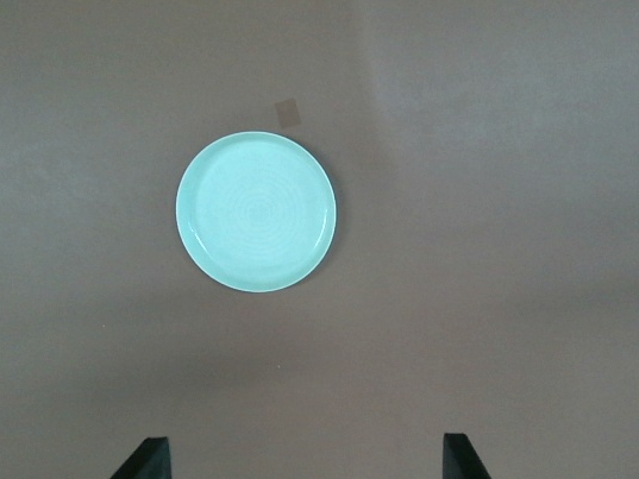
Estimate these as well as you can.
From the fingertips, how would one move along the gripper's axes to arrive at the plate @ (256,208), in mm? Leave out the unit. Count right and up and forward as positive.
[-87, 101, 390]
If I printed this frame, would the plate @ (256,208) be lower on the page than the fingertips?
no
